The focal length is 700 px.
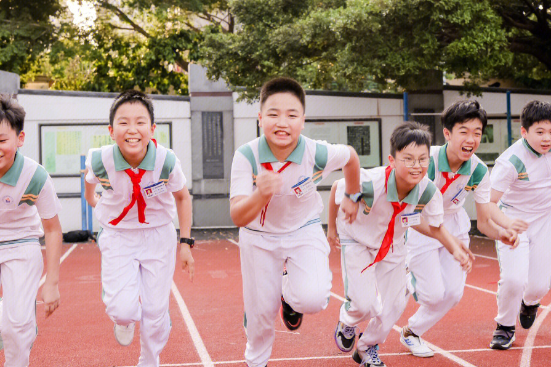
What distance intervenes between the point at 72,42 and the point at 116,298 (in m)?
20.5

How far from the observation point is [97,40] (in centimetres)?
2426

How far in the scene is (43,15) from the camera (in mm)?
22869

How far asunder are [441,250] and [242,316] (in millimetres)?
2606

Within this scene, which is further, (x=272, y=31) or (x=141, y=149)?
(x=272, y=31)

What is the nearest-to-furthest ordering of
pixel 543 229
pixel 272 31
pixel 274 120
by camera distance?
1. pixel 274 120
2. pixel 543 229
3. pixel 272 31

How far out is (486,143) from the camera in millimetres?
18447

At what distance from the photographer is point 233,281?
9918mm

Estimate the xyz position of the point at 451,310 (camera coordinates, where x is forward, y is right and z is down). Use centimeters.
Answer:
(747, 189, 136)

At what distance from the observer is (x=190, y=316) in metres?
7.42

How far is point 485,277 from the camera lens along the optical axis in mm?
9769

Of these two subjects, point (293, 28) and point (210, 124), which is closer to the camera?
point (293, 28)

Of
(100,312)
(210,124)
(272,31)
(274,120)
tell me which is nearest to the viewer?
(274,120)

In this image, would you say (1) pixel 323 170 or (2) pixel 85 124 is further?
(2) pixel 85 124

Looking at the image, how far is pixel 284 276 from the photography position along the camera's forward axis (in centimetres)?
459

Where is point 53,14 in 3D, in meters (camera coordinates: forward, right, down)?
(22.97, -7.21, -5.50)

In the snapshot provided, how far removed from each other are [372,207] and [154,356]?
1.76 metres

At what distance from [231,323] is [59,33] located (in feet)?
58.8

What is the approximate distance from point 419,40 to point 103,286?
9.37 meters

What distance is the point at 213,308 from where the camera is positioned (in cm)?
784

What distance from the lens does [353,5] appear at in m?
12.3

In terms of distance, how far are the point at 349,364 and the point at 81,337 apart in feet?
8.57

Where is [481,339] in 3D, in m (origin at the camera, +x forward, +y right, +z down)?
(6.00, 1.77, 1.35)
